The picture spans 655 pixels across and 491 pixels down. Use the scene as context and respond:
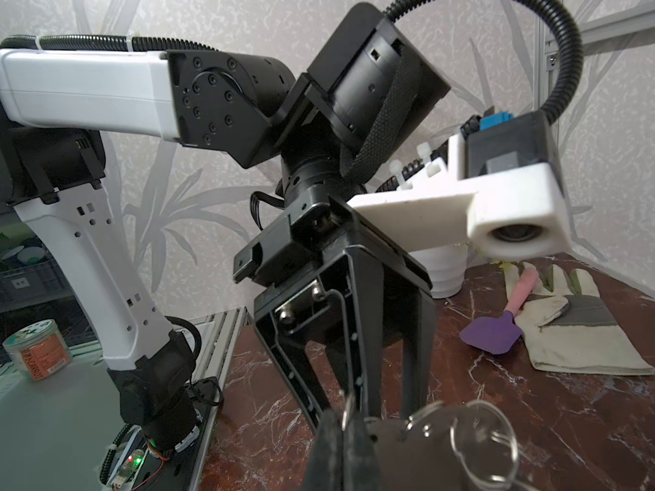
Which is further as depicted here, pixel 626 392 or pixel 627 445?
pixel 626 392

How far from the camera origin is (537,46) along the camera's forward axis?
0.635 metres

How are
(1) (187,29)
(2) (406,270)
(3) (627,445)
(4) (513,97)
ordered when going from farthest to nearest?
(4) (513,97) → (1) (187,29) → (3) (627,445) → (2) (406,270)

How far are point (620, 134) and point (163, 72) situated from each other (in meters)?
0.698

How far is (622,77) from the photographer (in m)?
0.515

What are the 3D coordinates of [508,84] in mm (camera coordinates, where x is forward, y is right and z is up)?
(660, 380, 316)

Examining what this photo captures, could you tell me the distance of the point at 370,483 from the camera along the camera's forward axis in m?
0.066

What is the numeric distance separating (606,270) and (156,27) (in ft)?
3.044

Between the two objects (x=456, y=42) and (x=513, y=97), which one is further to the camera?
(x=513, y=97)

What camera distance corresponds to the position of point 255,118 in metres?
0.198

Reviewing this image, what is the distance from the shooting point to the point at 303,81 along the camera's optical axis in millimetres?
193

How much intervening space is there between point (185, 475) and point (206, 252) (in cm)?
41.5

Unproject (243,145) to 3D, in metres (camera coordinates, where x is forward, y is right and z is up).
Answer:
(0.207, -0.054, 0.060)

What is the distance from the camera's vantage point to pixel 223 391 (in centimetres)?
53.8

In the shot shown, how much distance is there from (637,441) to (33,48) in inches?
25.93

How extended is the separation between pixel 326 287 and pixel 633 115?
2.165 ft

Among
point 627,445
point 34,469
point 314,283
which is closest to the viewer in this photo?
point 314,283

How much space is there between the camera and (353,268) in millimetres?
134

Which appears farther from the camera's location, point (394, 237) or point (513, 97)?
point (513, 97)

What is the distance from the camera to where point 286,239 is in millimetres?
151

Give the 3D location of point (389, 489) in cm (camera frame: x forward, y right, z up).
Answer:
(10.1, 1.9, -7.1)

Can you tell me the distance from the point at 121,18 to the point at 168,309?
545mm

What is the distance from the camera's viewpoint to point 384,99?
0.179m
